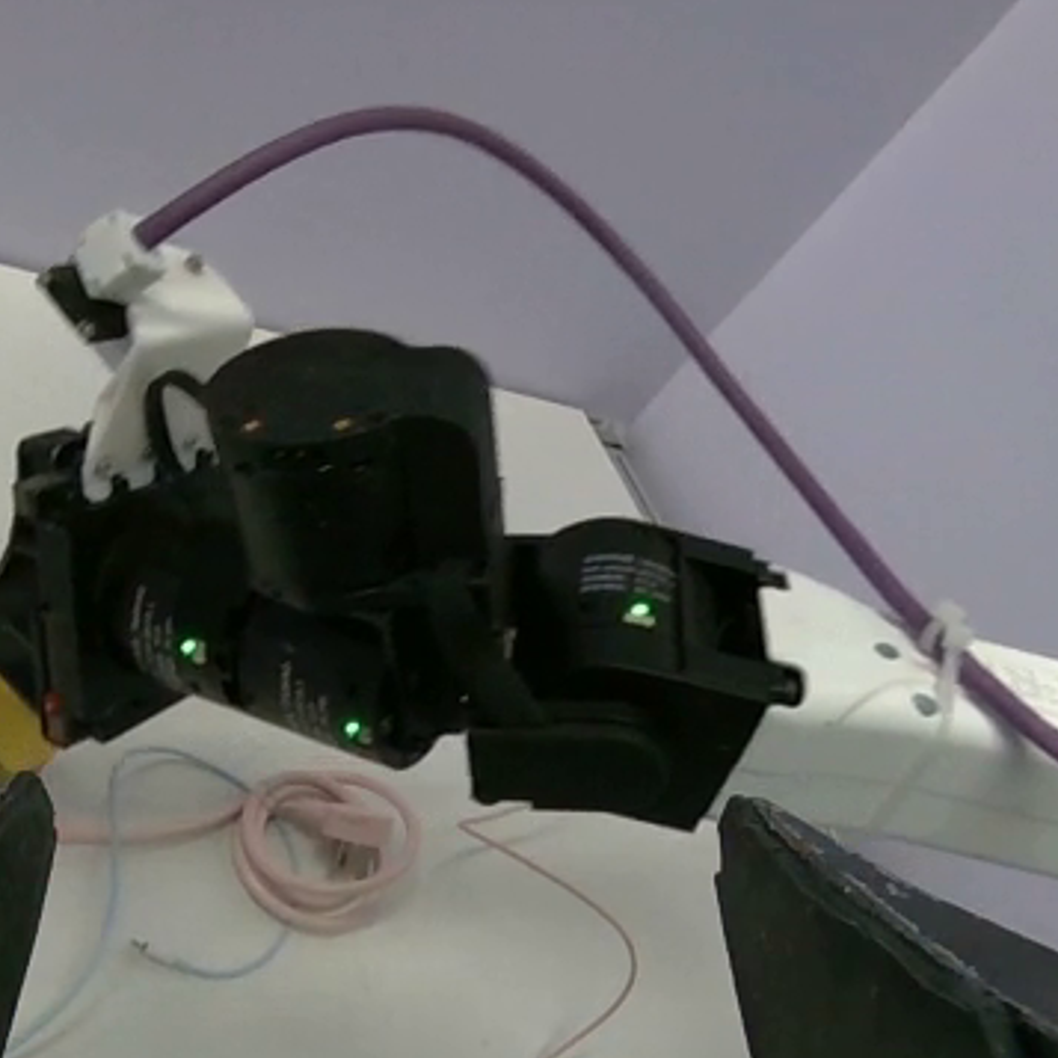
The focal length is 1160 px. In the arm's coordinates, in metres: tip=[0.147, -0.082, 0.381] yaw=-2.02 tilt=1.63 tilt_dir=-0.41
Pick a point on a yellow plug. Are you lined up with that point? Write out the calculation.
Yellow plug: pixel (7, 742)
Where the gripper would land, going straight down: below the image
Offset right in the image ~ -0.008 m
Offset up in the image ~ 0.228 m
Image right, in the arm's axes = (cos(yaw), sin(yaw)) = (cos(-2.02), sin(-2.02)) = (-0.434, -0.901)
Image up, in the arm's axes = (-sin(yaw), cos(yaw)) = (0.901, -0.434)
Move = offset right * image right + offset up * image up = -0.008 * (-0.434, -0.901) + 0.228 * (0.901, -0.434) = (0.209, -0.092) m
Target = tip + move = (0.147, -0.082) + (0.209, -0.092) = (0.356, -0.174) m
Distance to move = sqrt(0.209**2 + (-0.092)**2) = 0.228 m
Lined up (within 0.02 m)? 0.228 >= 0.02, so no
